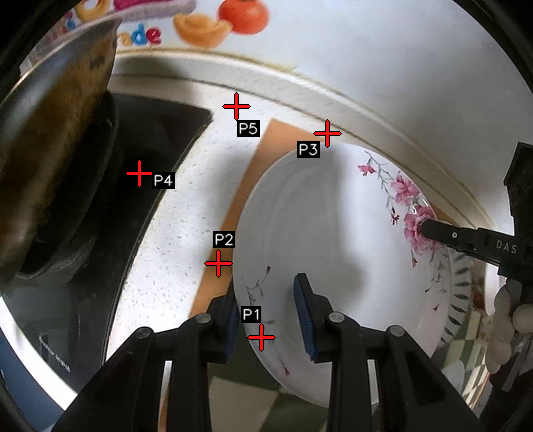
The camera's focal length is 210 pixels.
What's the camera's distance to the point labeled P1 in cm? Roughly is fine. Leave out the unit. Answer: 10
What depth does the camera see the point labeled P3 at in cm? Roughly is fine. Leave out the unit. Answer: 24
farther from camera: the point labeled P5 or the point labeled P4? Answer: point labeled P5
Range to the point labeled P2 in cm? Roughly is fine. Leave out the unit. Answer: 17
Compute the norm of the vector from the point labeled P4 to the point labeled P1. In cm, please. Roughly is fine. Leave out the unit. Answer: 19
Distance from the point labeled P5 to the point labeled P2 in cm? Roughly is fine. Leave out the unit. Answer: 19
